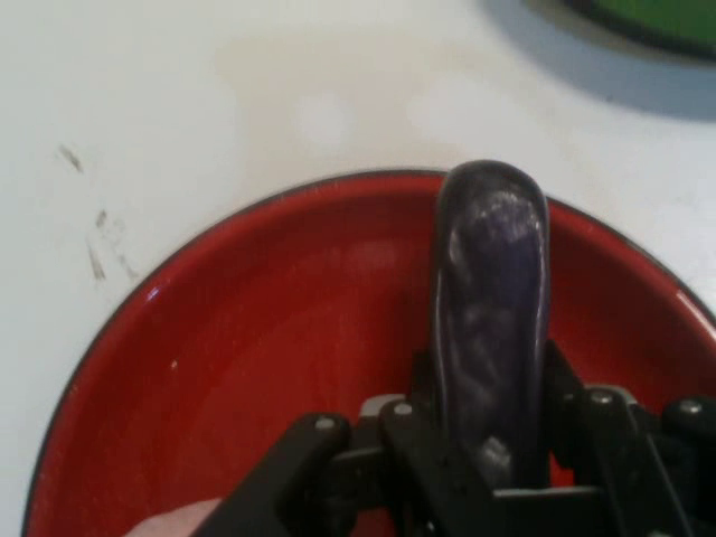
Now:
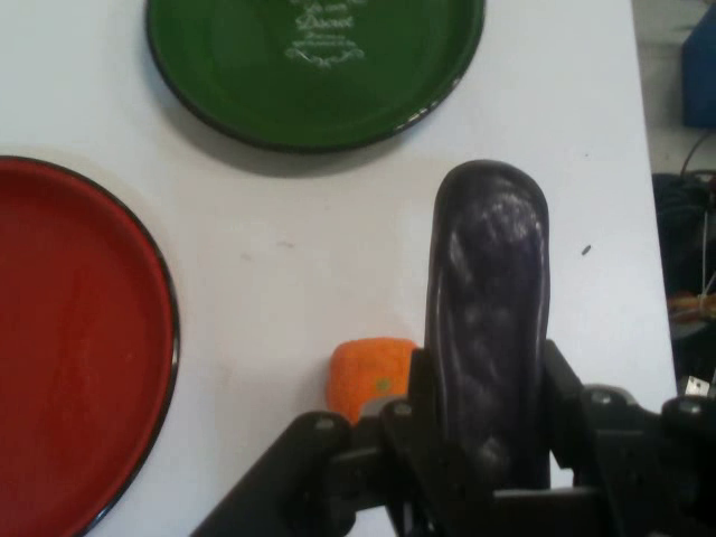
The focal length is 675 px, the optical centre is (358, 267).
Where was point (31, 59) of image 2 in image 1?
[309, 35]
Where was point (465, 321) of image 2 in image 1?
moved
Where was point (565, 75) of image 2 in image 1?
out of view
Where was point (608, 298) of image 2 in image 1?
out of view
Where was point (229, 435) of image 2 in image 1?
out of view
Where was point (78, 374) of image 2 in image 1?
hidden
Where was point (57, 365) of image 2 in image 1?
hidden
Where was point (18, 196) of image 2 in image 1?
[371, 234]
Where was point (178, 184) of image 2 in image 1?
[601, 164]
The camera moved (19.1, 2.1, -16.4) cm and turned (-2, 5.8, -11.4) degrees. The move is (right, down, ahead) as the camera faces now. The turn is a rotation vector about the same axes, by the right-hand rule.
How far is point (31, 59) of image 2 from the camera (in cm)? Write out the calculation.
Same point in image 1: (309, 35)
Lens distortion: small
Without the rotation = (309, 35) rotated by (2, -5.8, 11.4) degrees = (289, -6)
Shift in x = 289 - 31 = 258 px
Pixels from centre = 289 - 358 = -69 px
Depth = (focal length · move right - pixels from centre · move ahead) / shift = (675 · 19.1 - (-69) · (-16.4)) / 258 = (12892.5 - 1131.6) / 258 = 11760.9 / 258 = 45.6 cm
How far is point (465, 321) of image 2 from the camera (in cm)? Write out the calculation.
Same point in image 1: it moved, so can't triangulate
Depth by eye ≈ 16.9 cm
